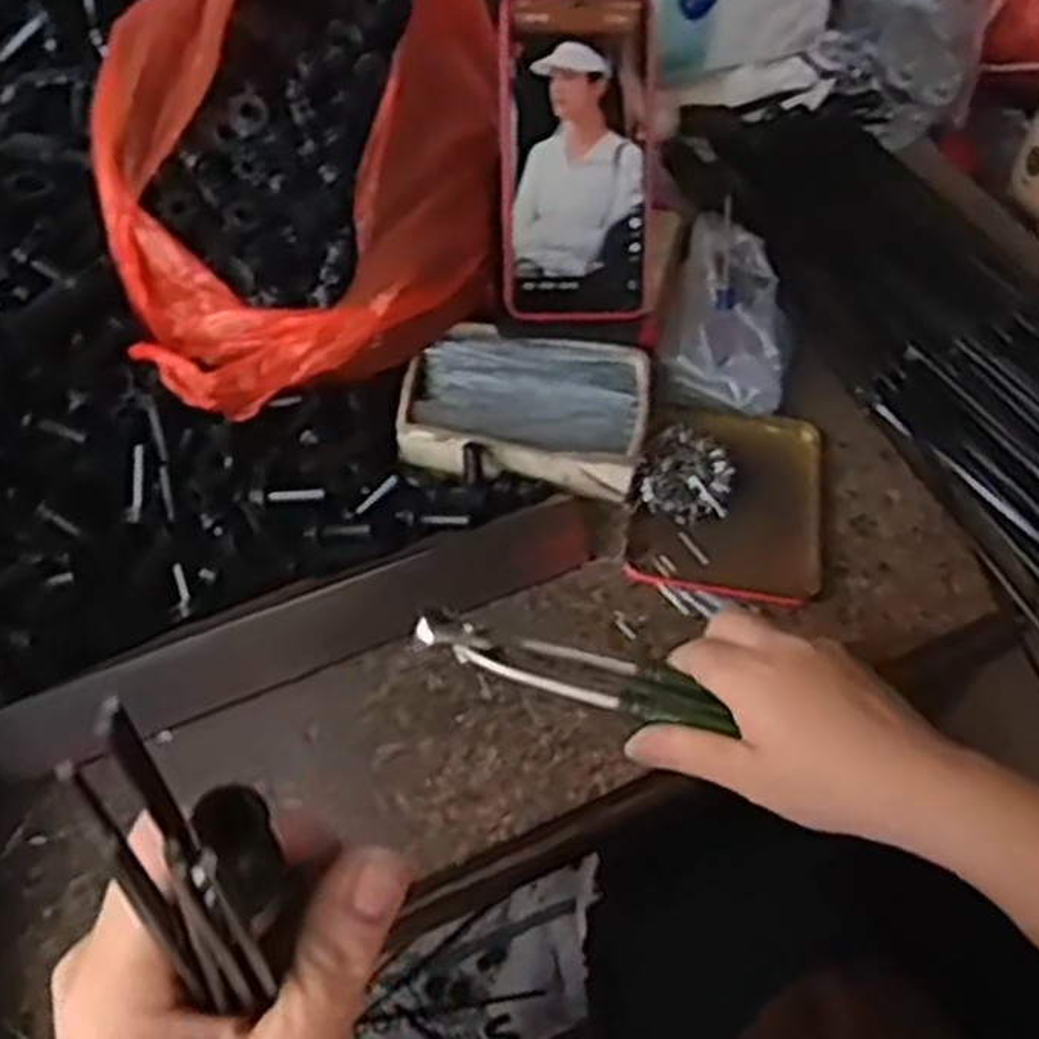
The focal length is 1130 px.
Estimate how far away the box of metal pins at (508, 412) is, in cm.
61.1
